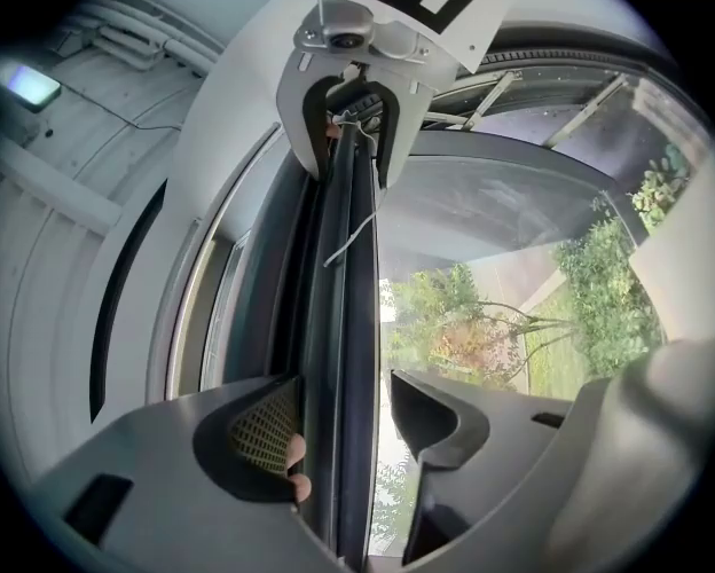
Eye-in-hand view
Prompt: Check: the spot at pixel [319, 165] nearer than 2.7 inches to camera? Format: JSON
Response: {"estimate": false}

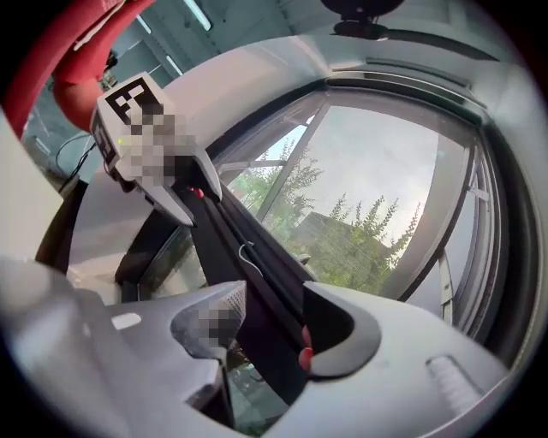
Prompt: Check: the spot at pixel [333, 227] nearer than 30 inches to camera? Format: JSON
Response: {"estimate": true}

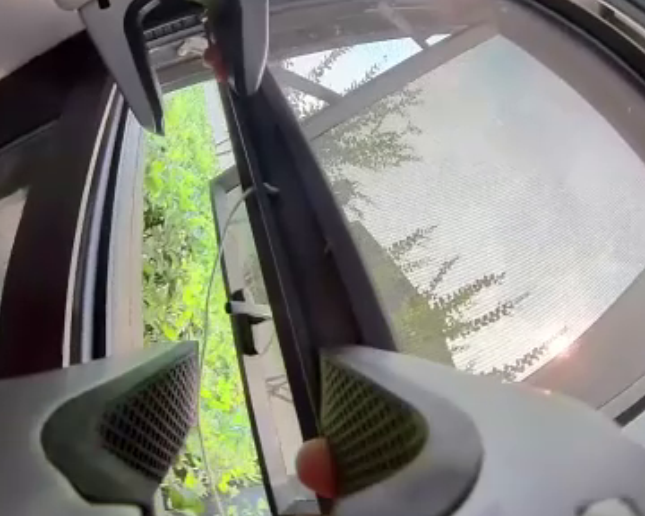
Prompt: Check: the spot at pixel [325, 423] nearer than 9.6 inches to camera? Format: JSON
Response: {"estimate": true}

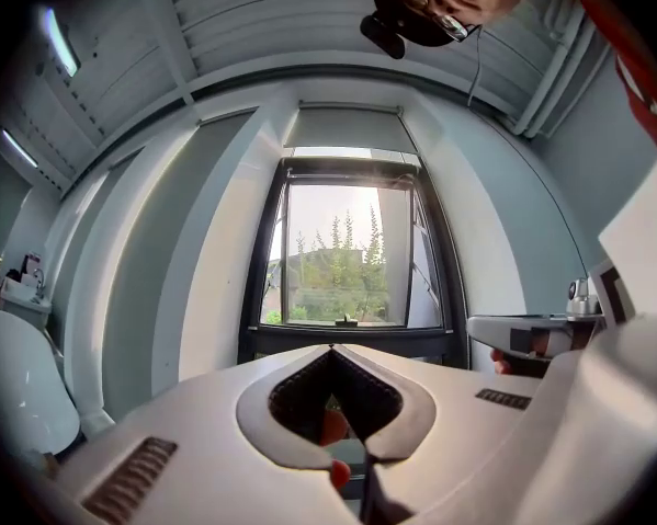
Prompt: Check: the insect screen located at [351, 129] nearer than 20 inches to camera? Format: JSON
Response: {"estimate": false}

